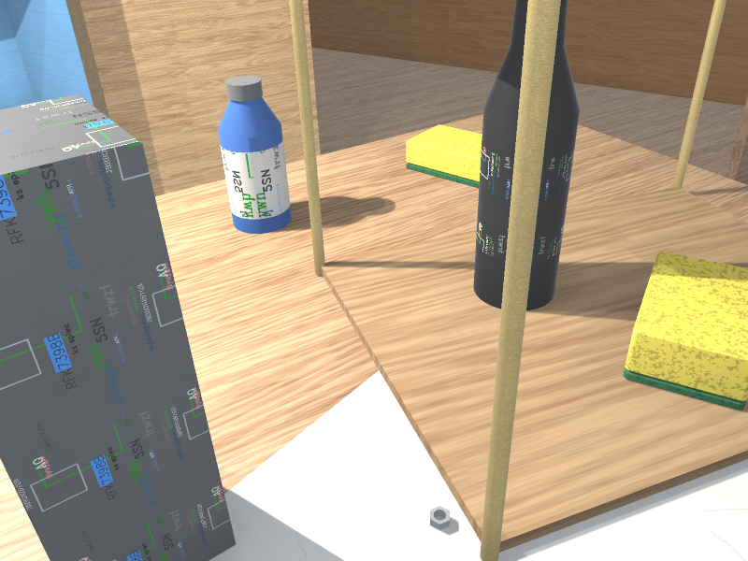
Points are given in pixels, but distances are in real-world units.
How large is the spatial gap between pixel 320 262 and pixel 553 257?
0.18 meters

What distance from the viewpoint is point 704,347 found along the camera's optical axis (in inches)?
14.50

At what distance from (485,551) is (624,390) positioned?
14.6 centimetres

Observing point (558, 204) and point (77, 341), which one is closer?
point (77, 341)

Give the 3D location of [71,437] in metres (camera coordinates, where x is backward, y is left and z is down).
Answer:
(-0.241, 0.111, 0.058)

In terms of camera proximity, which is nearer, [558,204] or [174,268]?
[558,204]

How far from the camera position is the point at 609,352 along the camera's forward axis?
1.394 ft

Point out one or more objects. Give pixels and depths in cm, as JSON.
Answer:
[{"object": "nut", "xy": [439, 523], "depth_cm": 32.3}]

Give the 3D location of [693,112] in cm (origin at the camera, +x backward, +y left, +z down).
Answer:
(-59.1, -28.9, -15.2)

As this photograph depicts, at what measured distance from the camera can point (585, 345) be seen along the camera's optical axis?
43.2 cm

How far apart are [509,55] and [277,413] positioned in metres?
0.26

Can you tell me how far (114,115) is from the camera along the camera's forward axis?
1.58m

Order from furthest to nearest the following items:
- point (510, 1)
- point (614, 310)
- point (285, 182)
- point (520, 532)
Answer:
point (510, 1) > point (285, 182) > point (614, 310) > point (520, 532)

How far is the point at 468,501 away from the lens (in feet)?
1.08

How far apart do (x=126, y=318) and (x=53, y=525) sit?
90mm

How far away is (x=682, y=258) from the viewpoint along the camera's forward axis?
44.8cm

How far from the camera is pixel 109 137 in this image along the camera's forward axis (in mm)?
215

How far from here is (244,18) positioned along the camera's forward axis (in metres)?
1.64
